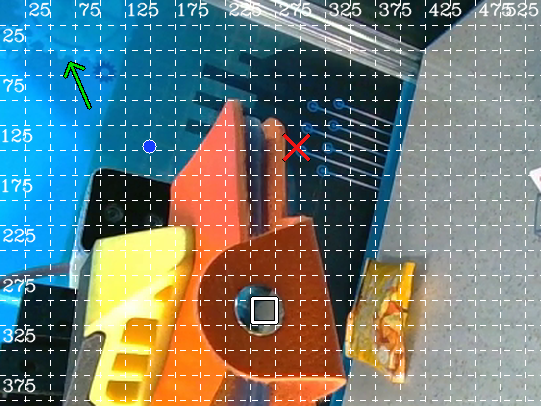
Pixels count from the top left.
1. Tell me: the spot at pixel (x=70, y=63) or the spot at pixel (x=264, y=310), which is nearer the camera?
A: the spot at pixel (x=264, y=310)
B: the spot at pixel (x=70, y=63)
A: the spot at pixel (x=264, y=310)
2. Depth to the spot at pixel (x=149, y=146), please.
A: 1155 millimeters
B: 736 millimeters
B: 736 millimeters
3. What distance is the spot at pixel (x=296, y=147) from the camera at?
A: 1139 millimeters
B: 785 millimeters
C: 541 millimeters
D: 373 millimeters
B: 785 millimeters
